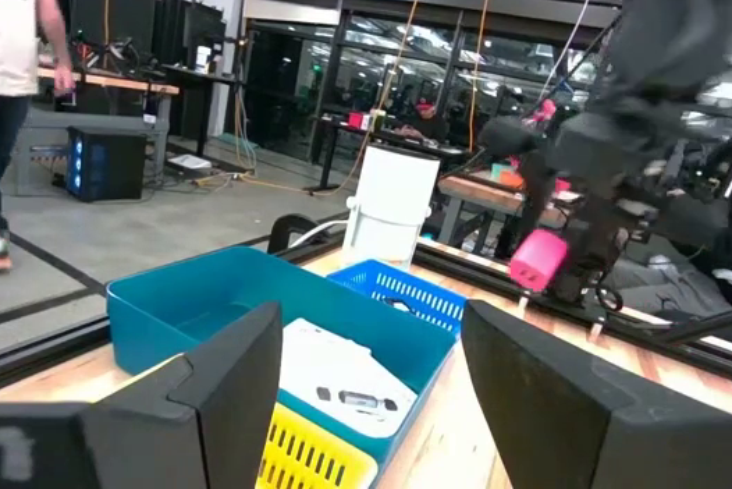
Q1. What is the depth gap between the gripper fingertips and the yellow slotted tray @ (309, 460), along the approach direction only? Round it.
A1. 11 centimeters.

Q2. Work out how far the teal bin @ (173, 303) is from the camera's viewpoint. Round it.
A2. 43 centimeters.

Q3. Align with the yellow slotted tray @ (309, 460): left or right?
A3. Left.

Q4. In image terms, is the teal bin @ (173, 303) left of the end effector? Yes or no?
A4. Yes.

Q5. Seen from my wrist camera, is the yellow slotted tray @ (309, 460) above or below my line, and how far? Round it.
A5. Down 16 centimeters.

